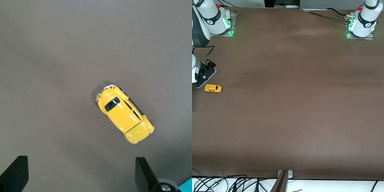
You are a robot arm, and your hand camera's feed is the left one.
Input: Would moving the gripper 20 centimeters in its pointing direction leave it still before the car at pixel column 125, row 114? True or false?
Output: False
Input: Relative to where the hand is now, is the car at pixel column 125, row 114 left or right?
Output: Right
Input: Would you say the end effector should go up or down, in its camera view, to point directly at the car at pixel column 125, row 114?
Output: Up
